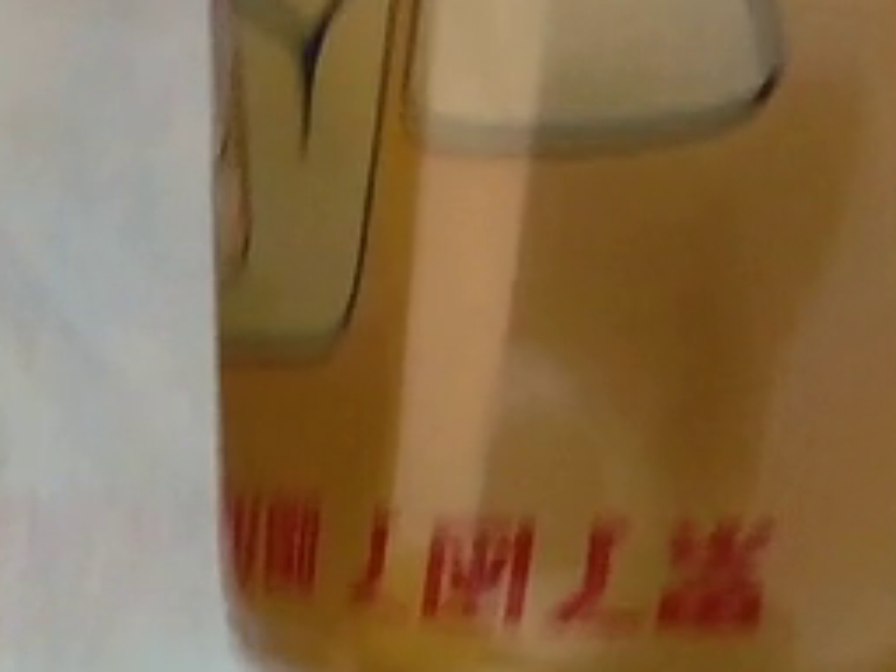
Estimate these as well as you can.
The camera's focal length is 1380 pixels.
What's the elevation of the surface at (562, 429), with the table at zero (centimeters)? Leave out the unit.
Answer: 5.8
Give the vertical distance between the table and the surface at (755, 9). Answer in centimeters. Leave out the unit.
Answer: 5.2
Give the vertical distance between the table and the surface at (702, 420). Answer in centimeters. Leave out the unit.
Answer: 5.3
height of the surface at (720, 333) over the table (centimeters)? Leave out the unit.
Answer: 5.2
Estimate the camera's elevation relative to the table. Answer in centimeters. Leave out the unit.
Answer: 11.0
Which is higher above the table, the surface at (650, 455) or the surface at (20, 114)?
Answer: surface at (650, 455)
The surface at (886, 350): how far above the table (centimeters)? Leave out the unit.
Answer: 4.5
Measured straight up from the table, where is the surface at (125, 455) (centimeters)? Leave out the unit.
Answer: 0.0
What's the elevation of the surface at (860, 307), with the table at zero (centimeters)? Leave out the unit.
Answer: 4.6
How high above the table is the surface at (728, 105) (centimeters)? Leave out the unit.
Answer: 5.3
